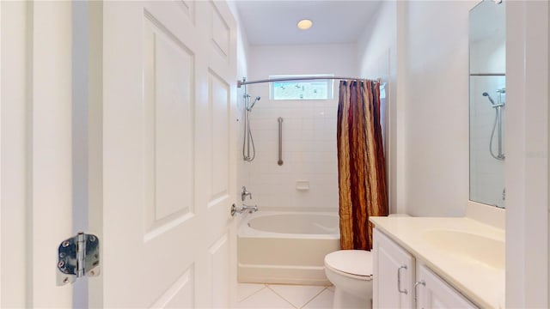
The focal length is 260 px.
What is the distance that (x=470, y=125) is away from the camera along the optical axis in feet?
4.64

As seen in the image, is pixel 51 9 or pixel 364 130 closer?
pixel 51 9

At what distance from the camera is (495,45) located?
126 cm

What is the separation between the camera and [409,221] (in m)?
1.39

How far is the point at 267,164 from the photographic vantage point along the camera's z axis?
3.28 m

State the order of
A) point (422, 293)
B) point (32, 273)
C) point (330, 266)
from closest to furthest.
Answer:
point (32, 273)
point (422, 293)
point (330, 266)

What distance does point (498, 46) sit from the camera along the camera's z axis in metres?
1.23

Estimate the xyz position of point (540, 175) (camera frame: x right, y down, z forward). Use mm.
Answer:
(367, 29, 363)

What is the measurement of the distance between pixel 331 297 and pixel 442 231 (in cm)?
123

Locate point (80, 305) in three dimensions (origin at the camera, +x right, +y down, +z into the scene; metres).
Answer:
(-0.35, 0.27, 0.48)

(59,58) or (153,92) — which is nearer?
(59,58)

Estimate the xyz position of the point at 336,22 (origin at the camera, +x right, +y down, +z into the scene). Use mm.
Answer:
(665, -1428, 2854)

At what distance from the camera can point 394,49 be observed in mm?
2143

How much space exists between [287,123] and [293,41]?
101 cm

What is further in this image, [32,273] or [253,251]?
[253,251]

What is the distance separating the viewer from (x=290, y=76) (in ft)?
11.1

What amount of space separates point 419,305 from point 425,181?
1024 millimetres

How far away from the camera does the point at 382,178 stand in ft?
7.52

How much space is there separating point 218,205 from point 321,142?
2.28 m

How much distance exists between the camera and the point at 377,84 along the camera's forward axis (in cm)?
244

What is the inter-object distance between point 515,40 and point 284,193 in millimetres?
2939

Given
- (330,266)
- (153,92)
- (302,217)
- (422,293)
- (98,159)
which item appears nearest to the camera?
(98,159)

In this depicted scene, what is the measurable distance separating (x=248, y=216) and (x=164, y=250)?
2.33 m
